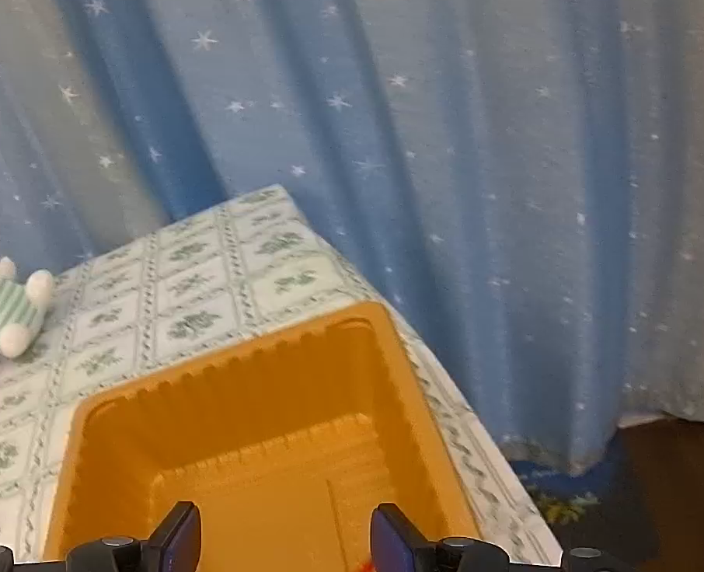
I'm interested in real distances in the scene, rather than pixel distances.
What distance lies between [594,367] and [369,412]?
28.29 inches

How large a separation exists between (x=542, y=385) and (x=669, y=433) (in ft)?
1.381

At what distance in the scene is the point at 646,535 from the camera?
0.975 metres

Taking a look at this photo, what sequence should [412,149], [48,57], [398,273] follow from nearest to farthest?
[48,57], [412,149], [398,273]

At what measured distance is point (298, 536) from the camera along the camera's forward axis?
1.006 ft

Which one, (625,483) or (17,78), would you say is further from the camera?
(625,483)

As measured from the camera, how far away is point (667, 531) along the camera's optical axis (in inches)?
38.01

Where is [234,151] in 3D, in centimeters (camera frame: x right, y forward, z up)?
(-15.9, 79.2, 19.1)

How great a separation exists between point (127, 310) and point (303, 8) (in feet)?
1.496

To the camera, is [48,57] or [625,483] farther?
[625,483]

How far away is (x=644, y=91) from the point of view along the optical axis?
796 millimetres

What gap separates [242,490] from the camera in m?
0.345

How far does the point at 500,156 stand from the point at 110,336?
562 mm

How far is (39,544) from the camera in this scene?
338 mm

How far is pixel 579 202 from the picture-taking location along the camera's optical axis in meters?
0.782

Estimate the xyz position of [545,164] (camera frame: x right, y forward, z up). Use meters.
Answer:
(0.269, 0.771, 0.174)

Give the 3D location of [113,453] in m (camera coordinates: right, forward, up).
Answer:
(-0.155, 0.347, -0.107)

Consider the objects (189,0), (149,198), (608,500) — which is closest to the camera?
(189,0)

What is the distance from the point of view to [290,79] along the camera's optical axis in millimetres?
742

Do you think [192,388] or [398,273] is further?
[398,273]

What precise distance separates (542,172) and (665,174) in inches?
11.01

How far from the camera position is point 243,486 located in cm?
34.6

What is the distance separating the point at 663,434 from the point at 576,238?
2.060 ft
